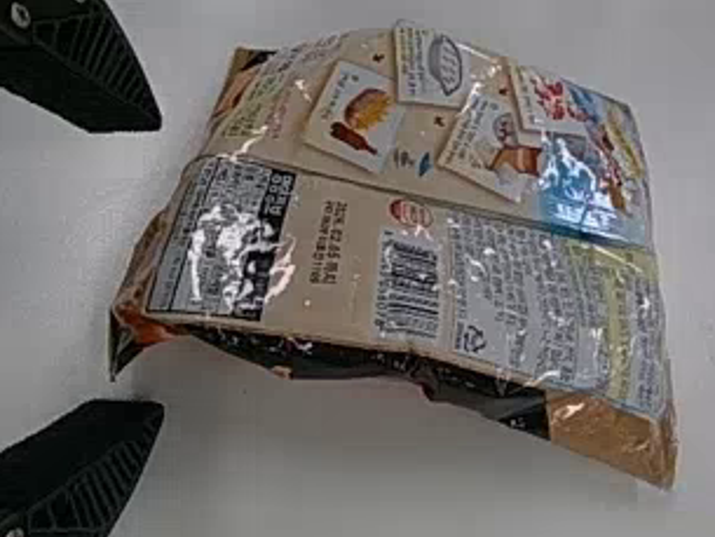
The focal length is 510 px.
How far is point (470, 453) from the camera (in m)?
0.180
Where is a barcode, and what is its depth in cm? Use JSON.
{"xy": [406, 306], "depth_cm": 14.9}
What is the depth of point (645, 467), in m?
0.163
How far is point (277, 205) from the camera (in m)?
0.161
